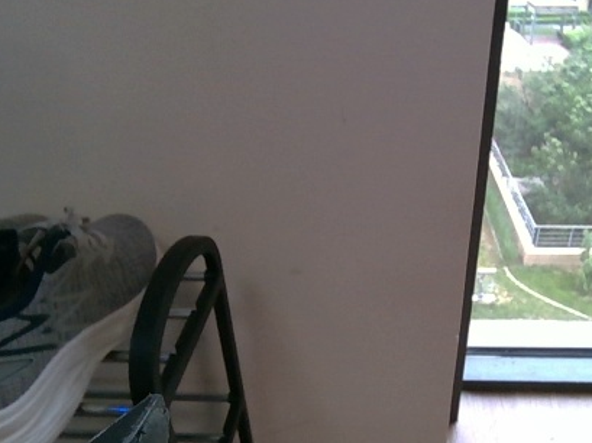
Exercise: find the lateral displacement from the fingertips to the grey sneaker located at 5,349.
Maybe 8 in to the left.

5.8 in forward along the gripper axis — would that still leave it short of the grey sneaker located at 5,349? Answer yes or no.
Yes.

